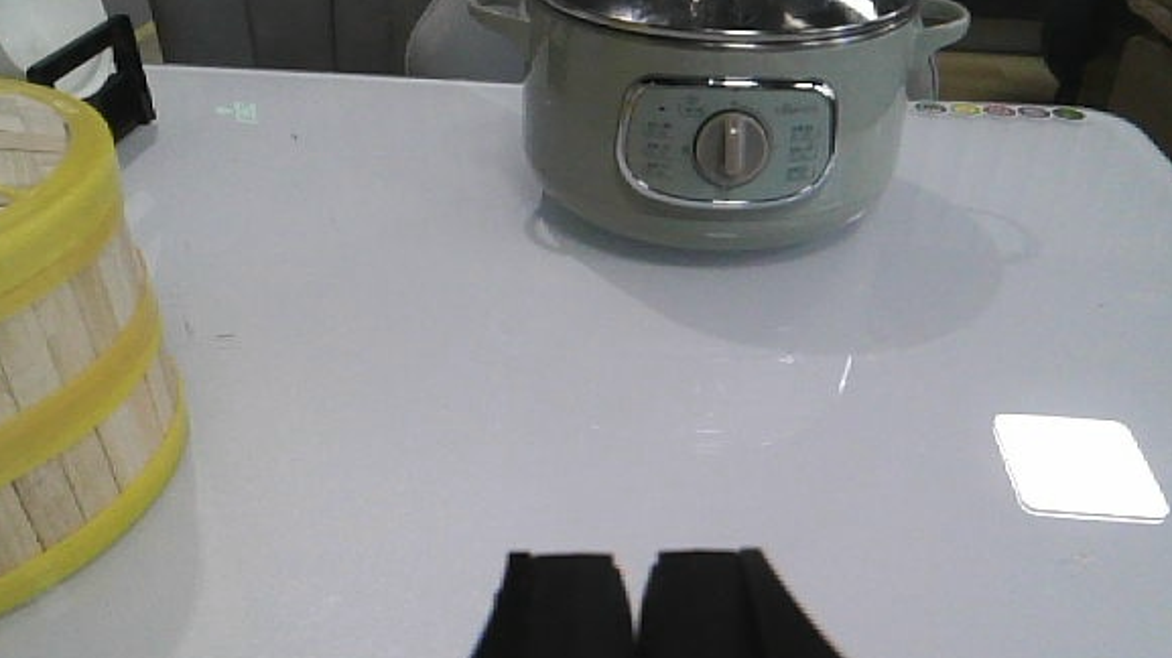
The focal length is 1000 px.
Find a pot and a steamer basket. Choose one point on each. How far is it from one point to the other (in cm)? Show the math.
Pot: at (715, 84), depth ≈ 52.8 cm
Steamer basket: at (84, 399), depth ≈ 38.2 cm
Gap in the image plane ≈ 29.9 cm
Depth gap = 52.8 - 38.2 = 14.6 cm
Straight-line distance = √(gap in the image plane² + depth gap²) = √(29.9² + 14.6²) = 33.3 cm
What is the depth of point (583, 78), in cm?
55.9
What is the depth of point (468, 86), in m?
0.84
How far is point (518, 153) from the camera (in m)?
0.74
